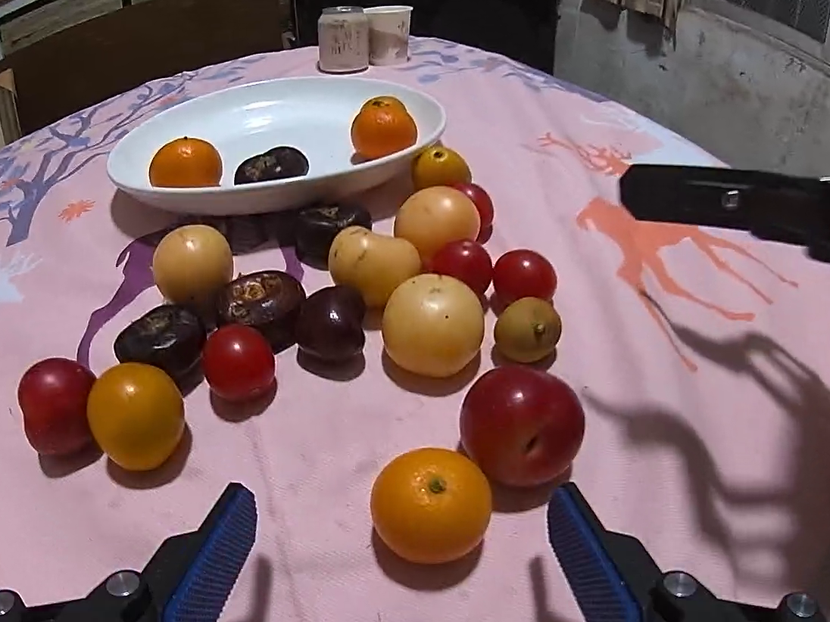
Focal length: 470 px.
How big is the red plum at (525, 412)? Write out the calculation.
Physical size ~ 3.9 cm
Opposite edges: (501, 486), (539, 371)
Size in pixels = sqrt((539 - 501)**2 + (486 - 371)**2) = 121 px
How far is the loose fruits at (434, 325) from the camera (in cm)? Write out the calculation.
Physical size ~ 4.0 cm
Opposite edges: (382, 315), (484, 336)
Size in pixels = sqrt((484 - 382)**2 + (336 - 315)**2) = 104 px
Distance = focal length * physical size / size in pixels = 470 * 4.0 / 104 = 18.1 cm
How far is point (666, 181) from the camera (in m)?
0.117
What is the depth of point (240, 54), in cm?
109.7
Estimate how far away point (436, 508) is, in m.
0.120
